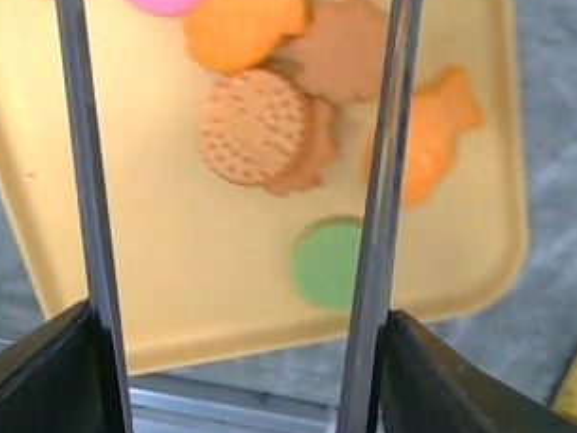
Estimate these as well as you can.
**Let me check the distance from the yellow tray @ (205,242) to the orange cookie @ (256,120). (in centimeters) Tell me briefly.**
Straight line: 7 centimeters.

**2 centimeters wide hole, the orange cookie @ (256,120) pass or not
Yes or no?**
no

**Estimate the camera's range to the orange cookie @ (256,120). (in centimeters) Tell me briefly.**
About 30 centimeters.

